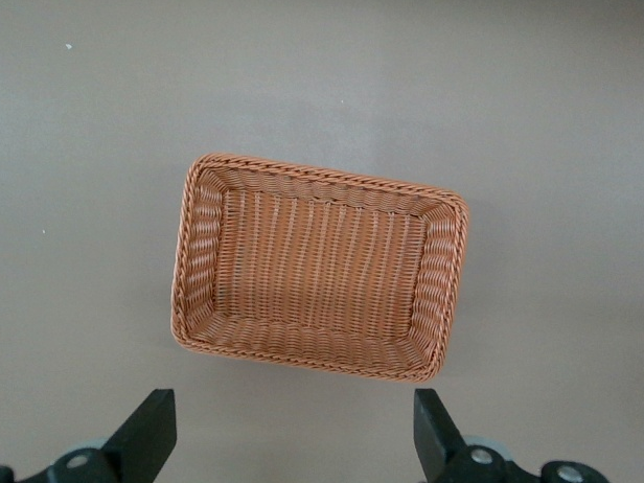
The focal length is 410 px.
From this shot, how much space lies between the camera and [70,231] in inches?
21.83

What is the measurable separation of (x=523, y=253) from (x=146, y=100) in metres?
0.56

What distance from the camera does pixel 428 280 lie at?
544 millimetres

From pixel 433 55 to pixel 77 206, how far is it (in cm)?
52.1

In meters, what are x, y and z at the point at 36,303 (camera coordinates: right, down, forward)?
(-0.403, 0.088, 0.565)

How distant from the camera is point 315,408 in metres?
0.58

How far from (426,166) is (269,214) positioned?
223 mm

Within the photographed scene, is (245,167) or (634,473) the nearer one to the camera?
(245,167)

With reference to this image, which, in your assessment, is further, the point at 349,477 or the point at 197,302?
the point at 349,477

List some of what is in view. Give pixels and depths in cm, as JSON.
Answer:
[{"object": "brown wicker basket", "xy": [318, 178], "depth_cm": 48.4}]

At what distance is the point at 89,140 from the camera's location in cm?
54.2

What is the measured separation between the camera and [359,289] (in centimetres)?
56.6

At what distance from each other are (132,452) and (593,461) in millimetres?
714

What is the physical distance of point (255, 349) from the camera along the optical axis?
1.726ft

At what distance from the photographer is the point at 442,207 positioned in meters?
0.51

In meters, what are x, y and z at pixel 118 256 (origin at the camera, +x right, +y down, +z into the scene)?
(-0.282, 0.021, 0.559)

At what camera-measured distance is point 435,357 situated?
506 mm

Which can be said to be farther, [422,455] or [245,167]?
[245,167]
